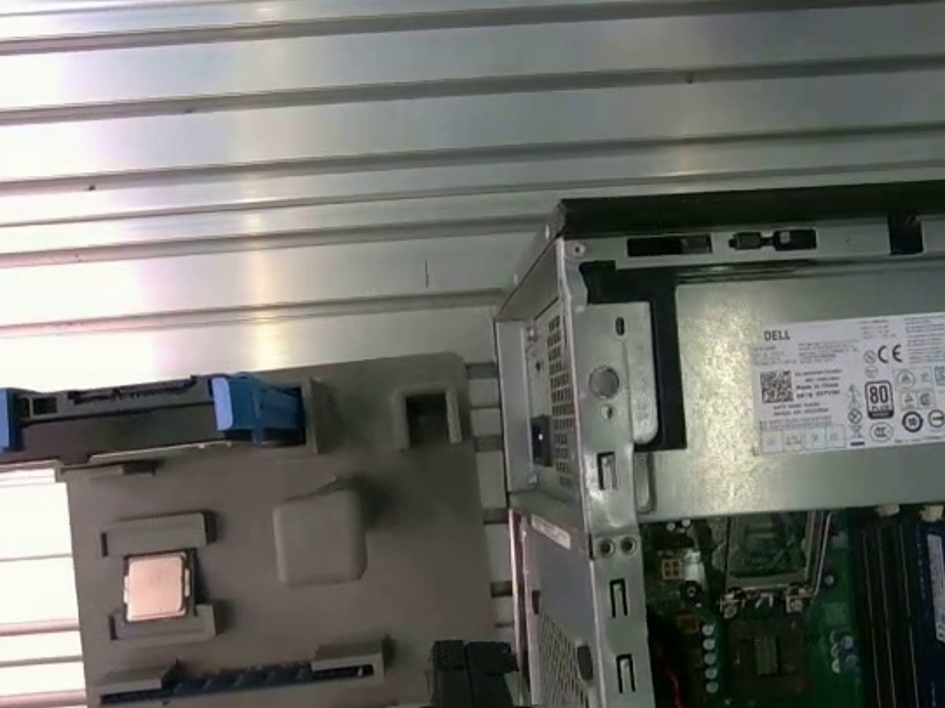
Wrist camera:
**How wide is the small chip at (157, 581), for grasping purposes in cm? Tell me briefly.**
3.3 centimeters or so.

